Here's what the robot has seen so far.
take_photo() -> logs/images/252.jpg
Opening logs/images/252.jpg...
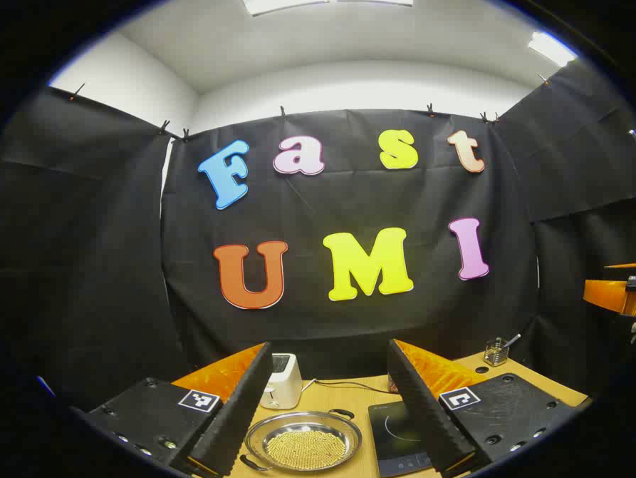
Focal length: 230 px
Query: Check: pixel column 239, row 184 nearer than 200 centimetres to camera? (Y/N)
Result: Y
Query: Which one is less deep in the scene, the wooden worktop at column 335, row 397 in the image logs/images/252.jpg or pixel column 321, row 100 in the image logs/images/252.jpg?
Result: wooden worktop at column 335, row 397 in the image logs/images/252.jpg
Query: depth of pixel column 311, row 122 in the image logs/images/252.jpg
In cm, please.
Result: 90.7
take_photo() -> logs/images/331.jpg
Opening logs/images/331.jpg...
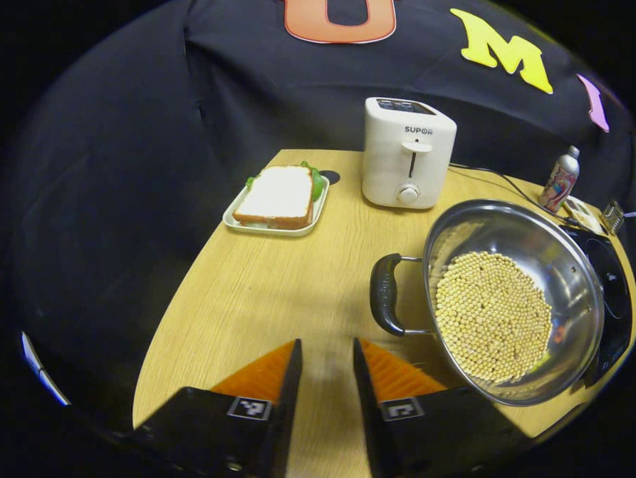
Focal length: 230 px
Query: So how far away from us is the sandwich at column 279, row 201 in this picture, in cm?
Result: 27.5
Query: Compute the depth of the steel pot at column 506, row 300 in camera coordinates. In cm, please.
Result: 18.2
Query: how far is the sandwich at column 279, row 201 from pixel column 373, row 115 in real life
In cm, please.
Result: 16.3
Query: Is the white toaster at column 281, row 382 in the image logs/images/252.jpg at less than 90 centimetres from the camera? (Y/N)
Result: Y
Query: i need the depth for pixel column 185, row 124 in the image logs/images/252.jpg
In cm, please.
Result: 113.9
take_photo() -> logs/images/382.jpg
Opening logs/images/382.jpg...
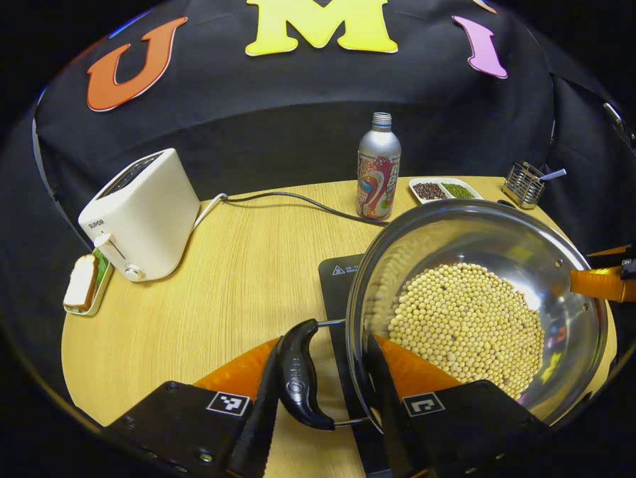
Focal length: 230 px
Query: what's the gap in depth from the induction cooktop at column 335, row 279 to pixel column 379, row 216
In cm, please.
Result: 9.4
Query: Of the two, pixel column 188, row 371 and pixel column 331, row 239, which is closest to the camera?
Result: pixel column 188, row 371
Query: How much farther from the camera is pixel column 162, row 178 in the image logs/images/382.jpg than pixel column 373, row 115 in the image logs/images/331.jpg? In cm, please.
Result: 3.4
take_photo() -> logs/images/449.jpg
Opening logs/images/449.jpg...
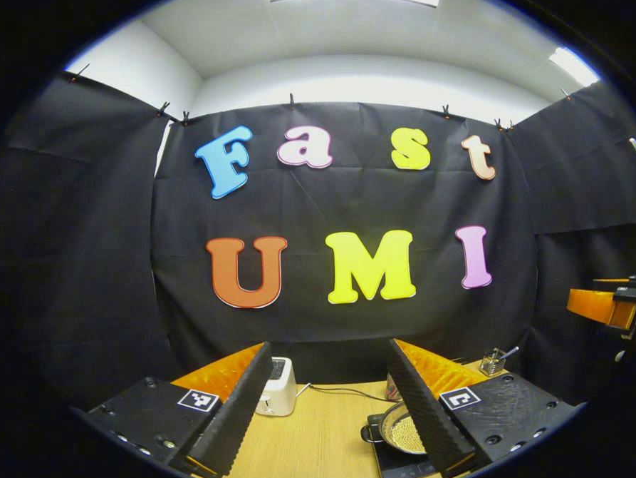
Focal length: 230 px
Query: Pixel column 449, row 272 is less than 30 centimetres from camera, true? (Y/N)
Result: N
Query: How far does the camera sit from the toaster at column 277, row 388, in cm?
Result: 44.5
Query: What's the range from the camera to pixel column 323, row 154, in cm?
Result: 73.6
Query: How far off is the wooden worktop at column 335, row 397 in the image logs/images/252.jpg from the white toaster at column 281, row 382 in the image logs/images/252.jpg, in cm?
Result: 21.5
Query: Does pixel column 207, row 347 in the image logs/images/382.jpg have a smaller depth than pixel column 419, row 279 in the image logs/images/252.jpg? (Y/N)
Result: Y
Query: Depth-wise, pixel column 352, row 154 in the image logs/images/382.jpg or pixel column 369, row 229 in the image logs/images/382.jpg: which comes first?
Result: pixel column 369, row 229 in the image logs/images/382.jpg
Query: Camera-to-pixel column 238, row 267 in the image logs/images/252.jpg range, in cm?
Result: 82.8
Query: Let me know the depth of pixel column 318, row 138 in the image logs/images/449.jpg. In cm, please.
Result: 73.9
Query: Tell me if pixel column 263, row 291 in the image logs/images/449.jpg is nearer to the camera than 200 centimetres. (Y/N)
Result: Y
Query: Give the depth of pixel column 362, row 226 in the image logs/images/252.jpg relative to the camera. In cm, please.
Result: 84.3
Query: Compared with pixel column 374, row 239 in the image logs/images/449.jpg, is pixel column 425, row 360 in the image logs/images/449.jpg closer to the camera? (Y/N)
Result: Y
